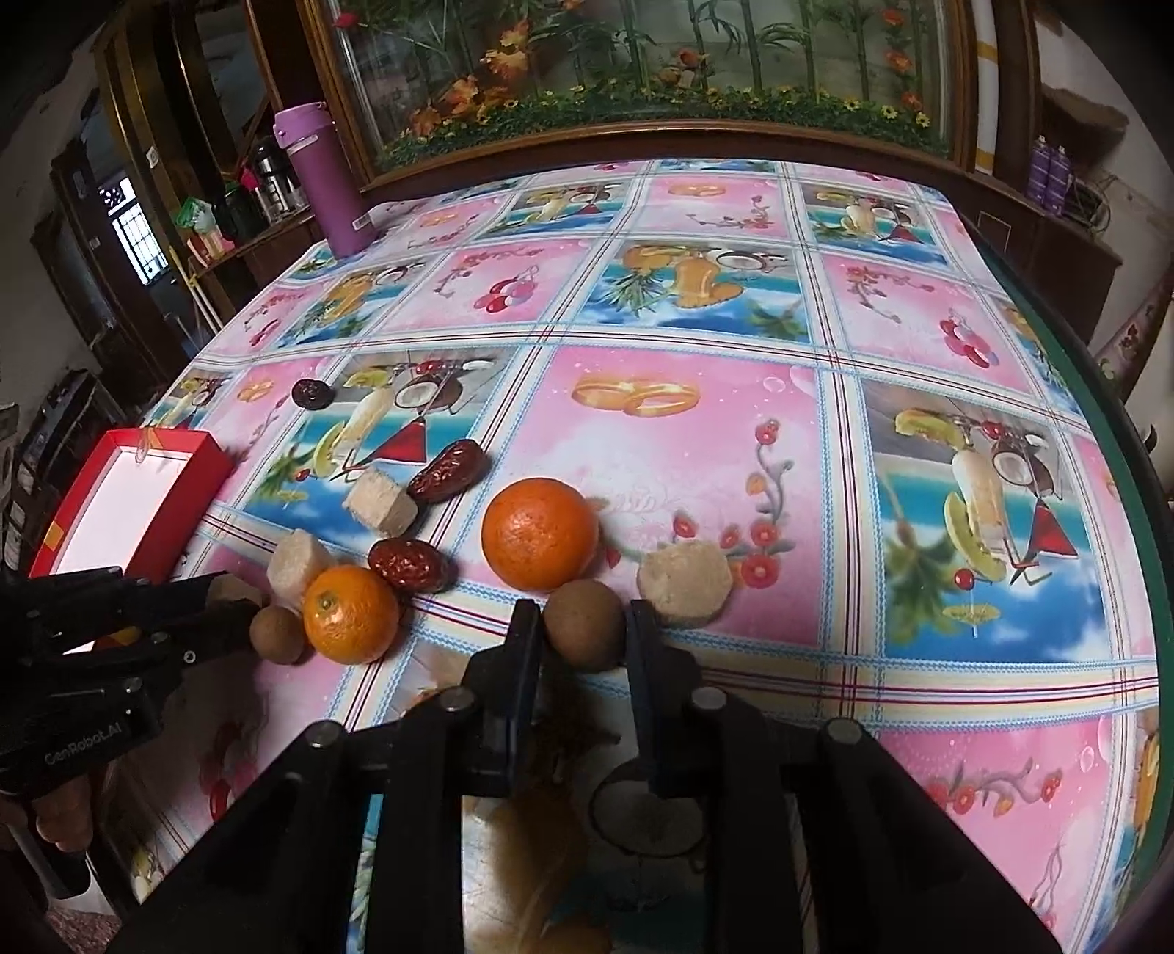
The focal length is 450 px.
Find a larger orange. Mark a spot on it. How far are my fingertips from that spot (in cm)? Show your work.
Where the fingertips would meet: at (584, 621), depth ≈ 12.9 cm
Larger orange: at (539, 531), depth ≈ 11.9 cm
Ahead = object depth - fingertip depth = 11.9 - 12.9 = -1.0 cm
Right of the fingertips ≈ -1.2 cm
Down from the fingertips ≈ -2.7 cm
Straight-line distance = √(ahead² + right² + down²) = √((-1.0)² + (-1.2)² + (-2.7)²) = 3.1 cm
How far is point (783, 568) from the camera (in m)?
0.13
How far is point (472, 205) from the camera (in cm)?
42.9
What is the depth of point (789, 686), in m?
0.11
